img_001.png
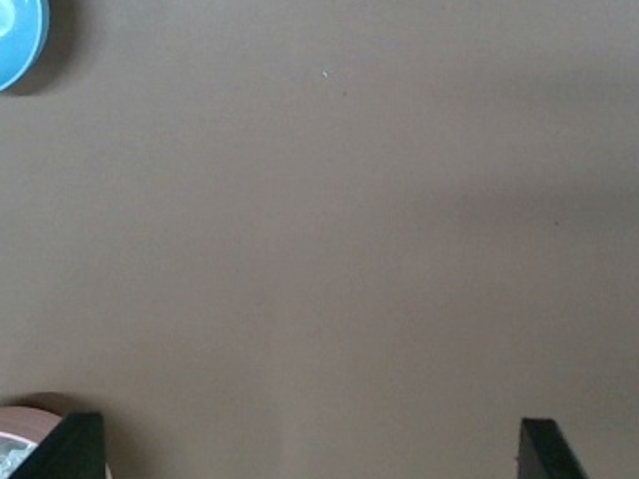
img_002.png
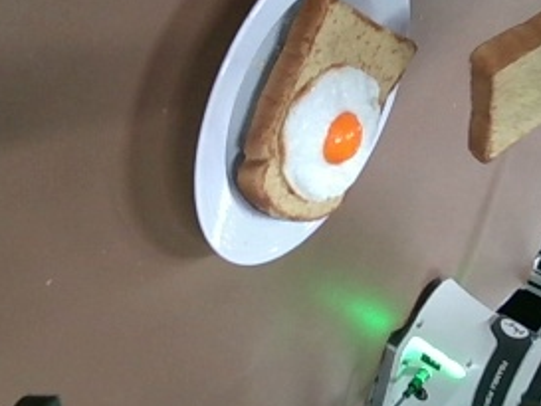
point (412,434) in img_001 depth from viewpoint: 678 millimetres
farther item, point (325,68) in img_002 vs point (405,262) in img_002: point (405,262) in img_002
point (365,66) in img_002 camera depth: 493 millimetres
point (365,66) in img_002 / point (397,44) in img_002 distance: 32 millimetres
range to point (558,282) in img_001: 621 millimetres
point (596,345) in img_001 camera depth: 638 millimetres
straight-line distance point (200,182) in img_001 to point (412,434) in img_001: 310 millimetres
